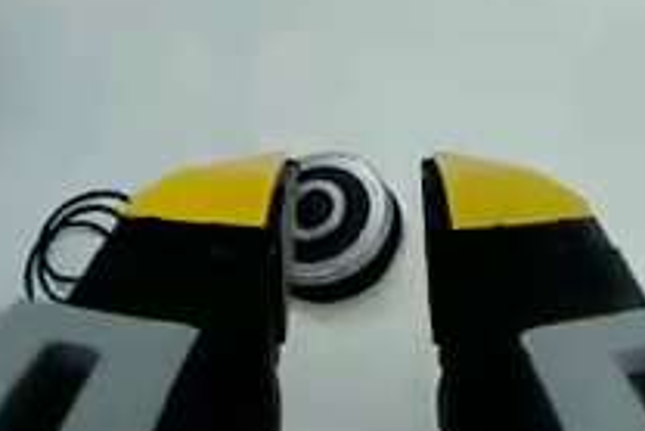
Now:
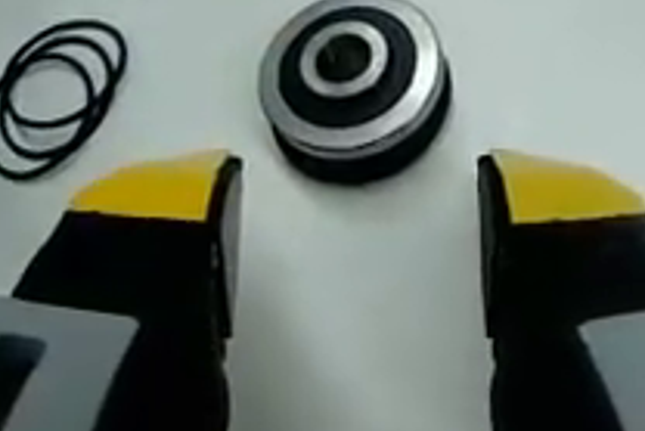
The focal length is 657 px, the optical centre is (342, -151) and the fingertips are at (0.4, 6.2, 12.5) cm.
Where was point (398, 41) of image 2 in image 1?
[354, 193]
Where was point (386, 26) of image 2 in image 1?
[344, 181]
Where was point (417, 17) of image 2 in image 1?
[368, 171]
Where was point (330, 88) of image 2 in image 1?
[303, 232]
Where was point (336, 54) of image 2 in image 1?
[307, 205]
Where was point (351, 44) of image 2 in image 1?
[318, 198]
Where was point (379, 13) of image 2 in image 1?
[339, 171]
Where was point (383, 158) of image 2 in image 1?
[349, 281]
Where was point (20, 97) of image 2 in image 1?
[55, 258]
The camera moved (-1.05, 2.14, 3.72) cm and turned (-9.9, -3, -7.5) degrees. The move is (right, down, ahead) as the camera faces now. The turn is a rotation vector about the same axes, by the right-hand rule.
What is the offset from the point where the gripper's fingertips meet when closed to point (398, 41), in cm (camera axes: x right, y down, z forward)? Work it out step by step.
Same point in image 1: (354, 193)
Lens distortion: too large to triangulate
Depth by eye: about 13.6 cm
Right of the camera = (x - centre x) * depth / focal length = (398 - 342) * 13.6 / 657 = 1.2 cm
Down from the camera = (y - centre y) * depth / focal length = (41 - (-151)) * 13.6 / 657 = 4.0 cm
Offset = (right, down, depth) - fingertips = (1.2, 4.0, 13.6) - (0.4, 6.2, 12.5) = (0.8, -2.2, 1.1) cm
Would the fingertips close on that exact spot? no
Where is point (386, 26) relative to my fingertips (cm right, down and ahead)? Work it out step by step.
Same point in image 1: (344, 181)
Lens distortion: too large to triangulate
Depth by eye: about 14.0 cm
Right of the camera = (x - centre x) * depth / focal length = (386 - 342) * 14.0 / 657 = 0.9 cm
Down from the camera = (y - centre y) * depth / focal length = (26 - (-151)) * 14.0 / 657 = 3.8 cm
Offset = (right, down, depth) - fingertips = (0.9, 3.8, 14.0) - (0.4, 6.2, 12.5) = (0.5, -2.4, 1.5) cm
Would the fingertips close on that exact spot? no
